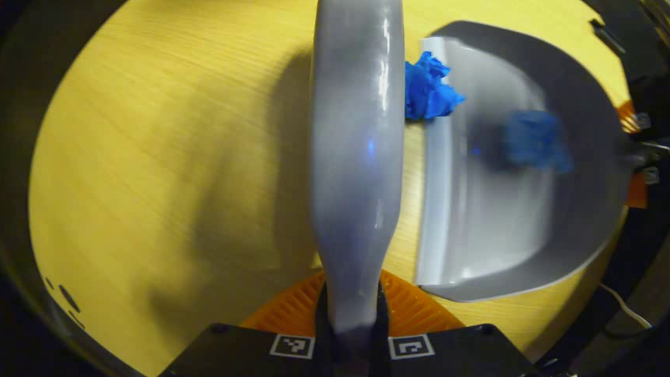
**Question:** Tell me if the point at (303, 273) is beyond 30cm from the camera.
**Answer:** no

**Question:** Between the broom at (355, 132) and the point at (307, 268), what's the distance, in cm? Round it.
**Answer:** 11cm

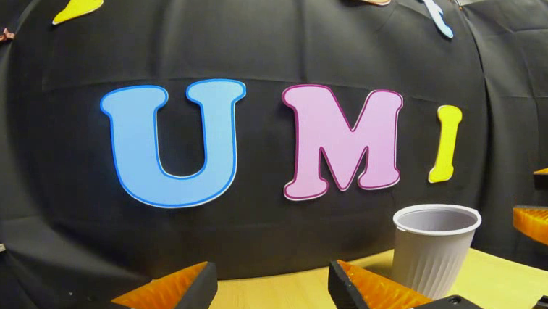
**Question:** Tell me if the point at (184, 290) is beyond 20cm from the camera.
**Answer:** no

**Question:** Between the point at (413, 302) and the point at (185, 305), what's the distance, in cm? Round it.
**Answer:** 11cm

